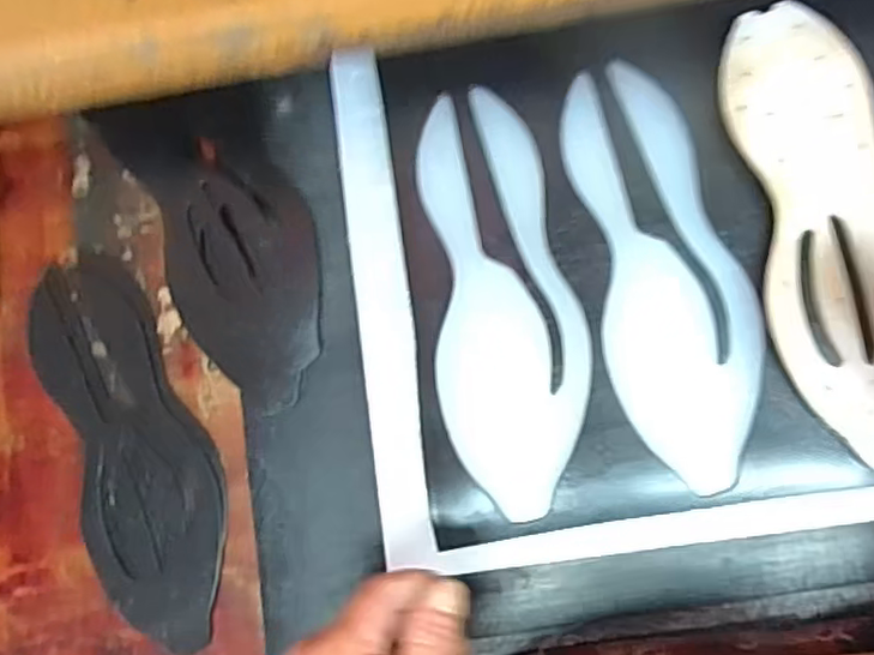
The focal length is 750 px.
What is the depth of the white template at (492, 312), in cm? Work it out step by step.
Edge pixels: (486, 89), (528, 521)
Real size ≈ 27.9 cm
Size in the image = √((528 − 486)² + (521 − 89)²) = 434 px
Depth = focal length × real size ÷ size in the image = 750 × 27.9 ÷ 434 = 48.2 cm
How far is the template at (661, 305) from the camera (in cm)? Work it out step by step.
Edge pixels: (626, 62), (716, 494)
Real size ≈ 28.0 cm
Size in the image = √((716 − 626)² + (494 − 62)²) = 441 px
Depth = focal length × real size ÷ size in the image = 750 × 28.0 ÷ 441 = 47.6 cm
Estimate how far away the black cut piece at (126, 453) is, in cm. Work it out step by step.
Edge pixels: (80, 253), (194, 651)
Real size ≈ 28.6 cm
Size in the image = √((194 − 80)² + (651 − 253)²) = 414 px
Depth = focal length × real size ÷ size in the image = 750 × 28.6 ÷ 414 = 51.8 cm
